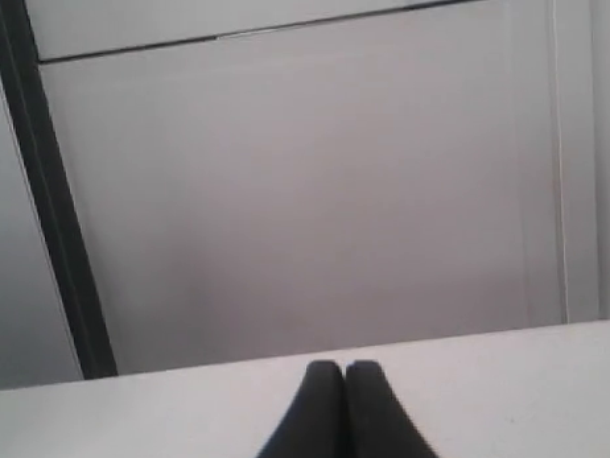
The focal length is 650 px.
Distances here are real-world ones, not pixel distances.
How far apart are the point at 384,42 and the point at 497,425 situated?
0.643 meters

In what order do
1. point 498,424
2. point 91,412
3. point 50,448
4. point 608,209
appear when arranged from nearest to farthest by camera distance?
point 498,424 → point 50,448 → point 91,412 → point 608,209

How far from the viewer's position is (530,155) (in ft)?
3.388

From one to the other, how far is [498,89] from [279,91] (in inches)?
13.45

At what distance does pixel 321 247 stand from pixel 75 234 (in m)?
0.402

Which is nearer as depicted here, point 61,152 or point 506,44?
point 506,44

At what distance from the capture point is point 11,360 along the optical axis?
3.503 feet

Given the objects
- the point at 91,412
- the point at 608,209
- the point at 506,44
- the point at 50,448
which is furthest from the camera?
the point at 608,209

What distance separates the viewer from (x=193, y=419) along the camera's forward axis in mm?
644

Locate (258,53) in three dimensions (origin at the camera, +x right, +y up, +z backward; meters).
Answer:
(-0.071, 0.270, -1.007)

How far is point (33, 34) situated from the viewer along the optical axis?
1.014 m

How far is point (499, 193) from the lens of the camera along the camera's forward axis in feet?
3.456

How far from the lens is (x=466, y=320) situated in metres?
1.120

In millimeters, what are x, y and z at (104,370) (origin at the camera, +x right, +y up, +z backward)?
(-343, -243, -1138)

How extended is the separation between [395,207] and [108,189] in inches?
18.52

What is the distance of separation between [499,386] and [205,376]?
327mm

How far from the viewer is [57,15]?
1.005 metres

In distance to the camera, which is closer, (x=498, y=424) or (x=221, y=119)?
(x=498, y=424)

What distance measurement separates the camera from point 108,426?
2.171ft

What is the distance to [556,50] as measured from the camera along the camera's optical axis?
98.2 centimetres

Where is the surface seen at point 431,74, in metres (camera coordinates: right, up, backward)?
(0.196, 0.240, -1.004)

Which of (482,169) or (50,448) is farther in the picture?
(482,169)

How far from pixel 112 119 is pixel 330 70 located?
352mm
